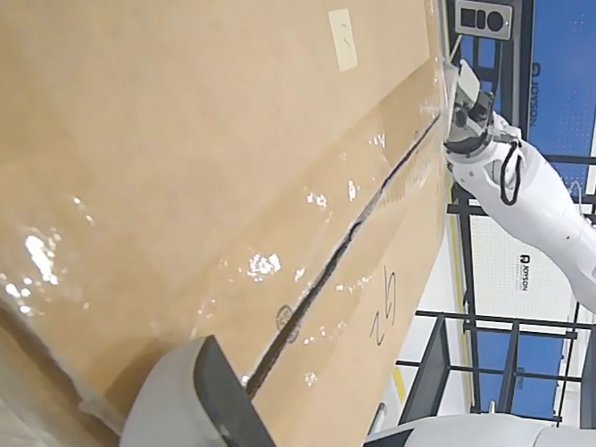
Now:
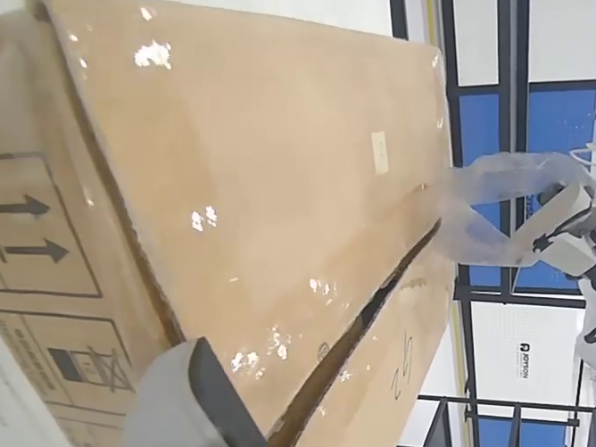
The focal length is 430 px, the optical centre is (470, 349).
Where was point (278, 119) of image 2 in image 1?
[148, 17]
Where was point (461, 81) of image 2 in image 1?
out of view
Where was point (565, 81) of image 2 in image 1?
out of view
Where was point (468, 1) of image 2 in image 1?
out of view
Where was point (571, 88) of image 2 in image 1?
out of view
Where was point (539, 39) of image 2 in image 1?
out of view
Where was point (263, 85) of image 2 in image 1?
out of view
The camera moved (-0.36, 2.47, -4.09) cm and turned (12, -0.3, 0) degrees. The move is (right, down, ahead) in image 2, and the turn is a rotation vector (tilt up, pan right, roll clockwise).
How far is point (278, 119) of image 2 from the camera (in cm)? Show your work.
In image 1: (148, 17)
Lens distortion: too large to triangulate
Depth by eye ≈ 13.4 cm
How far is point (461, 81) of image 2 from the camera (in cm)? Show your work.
In image 1: out of view, so can't triangulate
Depth by eye ≈ 269.6 cm
